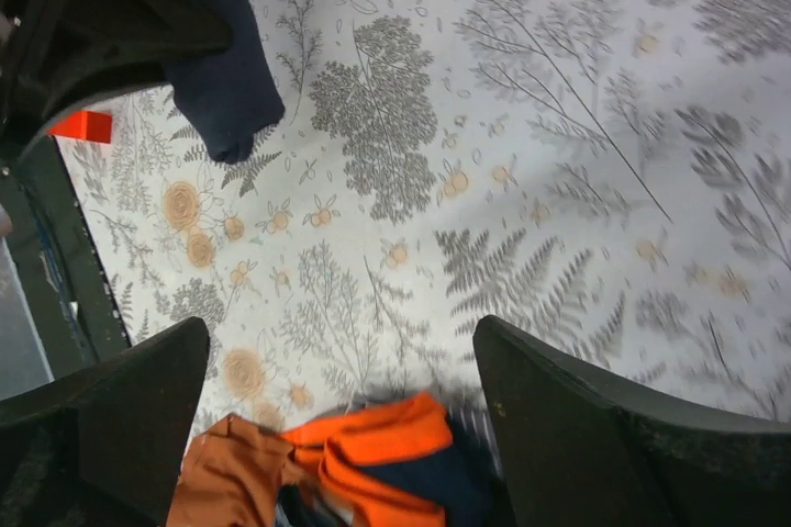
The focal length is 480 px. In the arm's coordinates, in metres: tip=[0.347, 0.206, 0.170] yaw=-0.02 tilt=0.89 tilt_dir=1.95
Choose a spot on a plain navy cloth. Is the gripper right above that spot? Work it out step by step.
Plain navy cloth: pixel (227, 99)
Going straight down, the gripper lands at: (458, 278)
Error right in the picture ~ -0.107 m
Error up in the picture ~ 0.102 m
Picture right, in the arm's axes = (cos(yaw), sin(yaw)) = (cos(-0.02), sin(-0.02)) = (1.000, -0.020)
Picture up, in the arm's axes = (-sin(yaw), cos(yaw)) = (0.020, 1.000)
Move = error right * picture right + error up * picture up = -0.107 * (1.000, -0.020) + 0.102 * (0.020, 1.000) = (-0.105, 0.104) m
New position = tip + move = (0.347, 0.206) + (-0.105, 0.104) = (0.242, 0.310) m
Distance to move = sqrt((-0.105)**2 + 0.104**2) = 0.148 m
Lined up (within 0.02 m)? 0.148 >= 0.02, so no
